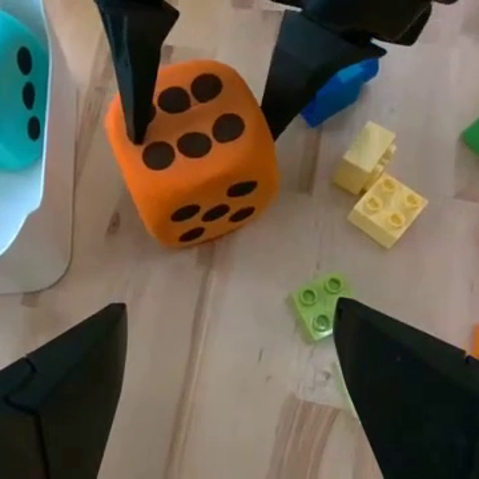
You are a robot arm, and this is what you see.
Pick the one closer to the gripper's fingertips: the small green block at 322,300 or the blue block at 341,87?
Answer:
the small green block
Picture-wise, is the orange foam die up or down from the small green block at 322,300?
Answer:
up
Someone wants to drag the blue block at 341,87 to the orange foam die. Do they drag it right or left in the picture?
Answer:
left
